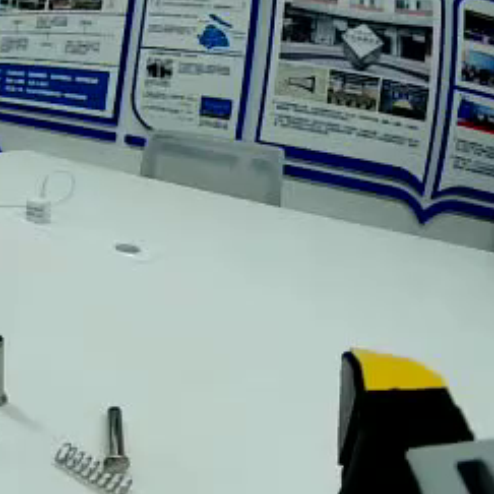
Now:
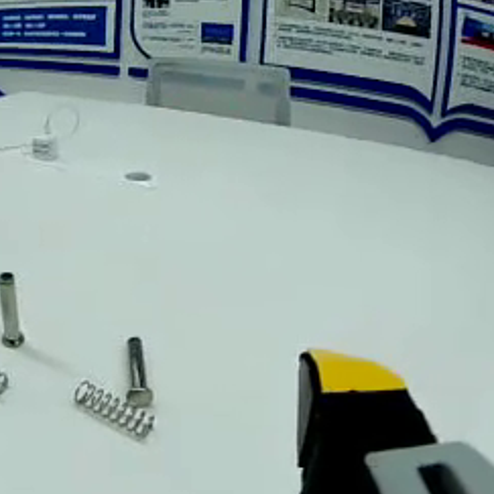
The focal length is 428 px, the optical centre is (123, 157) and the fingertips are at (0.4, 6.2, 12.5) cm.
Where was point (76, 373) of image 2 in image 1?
[57, 435]
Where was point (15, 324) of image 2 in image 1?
out of view
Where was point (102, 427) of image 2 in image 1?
[81, 488]
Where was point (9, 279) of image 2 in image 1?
out of view
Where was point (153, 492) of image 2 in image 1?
out of view
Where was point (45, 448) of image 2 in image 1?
out of view
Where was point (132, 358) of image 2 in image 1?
[112, 426]
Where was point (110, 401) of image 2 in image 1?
[90, 463]
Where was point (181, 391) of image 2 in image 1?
[160, 462]
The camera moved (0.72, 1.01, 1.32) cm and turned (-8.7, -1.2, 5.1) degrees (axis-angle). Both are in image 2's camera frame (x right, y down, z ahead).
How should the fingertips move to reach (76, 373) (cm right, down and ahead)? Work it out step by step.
In image 1: (57, 435)
Lens distortion: too large to triangulate
Depth ~ 26.4 cm
Right of the camera ~ -3.2 cm
Down from the camera ~ 14.7 cm
From the fingertips = (right, down, depth) - fingertips = (-3.2, 14.7, 26.4) - (0.4, 6.2, 12.5) = (-3.6, 8.5, 13.9) cm
Between the fingers? no
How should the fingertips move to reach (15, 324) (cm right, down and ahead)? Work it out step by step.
In image 1: out of view, so can't triangulate
Depth ~ 28.2 cm
Right of the camera ~ -7.7 cm
Down from the camera ~ 11.9 cm
From the fingertips = (right, down, depth) - fingertips = (-7.7, 11.9, 28.2) - (0.4, 6.2, 12.5) = (-8.1, 5.7, 15.7) cm
Between the fingers? no
